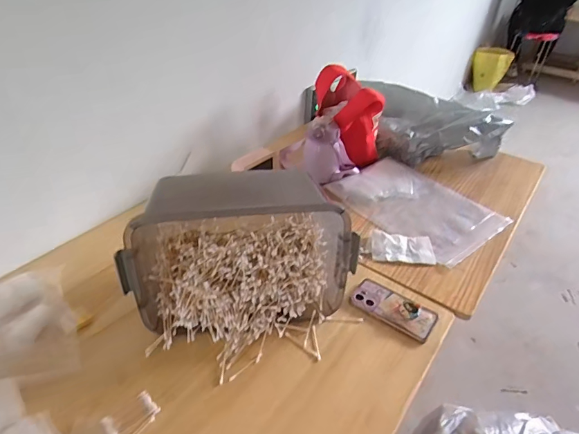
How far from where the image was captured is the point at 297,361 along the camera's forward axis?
687 mm

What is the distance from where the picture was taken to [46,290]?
762 millimetres

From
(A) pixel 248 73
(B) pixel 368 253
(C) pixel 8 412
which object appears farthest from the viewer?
(A) pixel 248 73

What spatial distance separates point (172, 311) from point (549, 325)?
1291mm

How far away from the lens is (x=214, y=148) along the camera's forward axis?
1196 mm

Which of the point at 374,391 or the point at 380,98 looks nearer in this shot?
the point at 374,391

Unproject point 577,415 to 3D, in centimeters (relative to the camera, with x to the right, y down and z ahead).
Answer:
(81.8, 56.4, 114.4)

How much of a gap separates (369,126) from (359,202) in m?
0.25

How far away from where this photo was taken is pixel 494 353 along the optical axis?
128.9 centimetres

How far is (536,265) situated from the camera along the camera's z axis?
65.18 inches

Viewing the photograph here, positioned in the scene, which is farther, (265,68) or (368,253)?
(265,68)

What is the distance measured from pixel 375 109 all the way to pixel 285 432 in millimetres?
837

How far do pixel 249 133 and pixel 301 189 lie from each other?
62.5 cm

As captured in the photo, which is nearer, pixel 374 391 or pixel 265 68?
pixel 374 391

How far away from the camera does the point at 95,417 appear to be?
23.66 inches

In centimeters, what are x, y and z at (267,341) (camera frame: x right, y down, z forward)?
(-3.8, 21.8, 70.6)

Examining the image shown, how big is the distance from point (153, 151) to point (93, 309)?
52.6 centimetres

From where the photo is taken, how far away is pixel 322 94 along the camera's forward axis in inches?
47.20

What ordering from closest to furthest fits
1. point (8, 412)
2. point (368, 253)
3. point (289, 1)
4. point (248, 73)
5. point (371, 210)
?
point (8, 412) → point (368, 253) → point (371, 210) → point (248, 73) → point (289, 1)

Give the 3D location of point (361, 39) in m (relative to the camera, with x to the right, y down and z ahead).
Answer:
(0.318, -0.785, 1.775)

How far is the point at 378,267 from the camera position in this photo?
883 millimetres

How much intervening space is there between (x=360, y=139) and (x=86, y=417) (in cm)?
94.4

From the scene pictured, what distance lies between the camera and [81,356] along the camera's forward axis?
0.68 meters
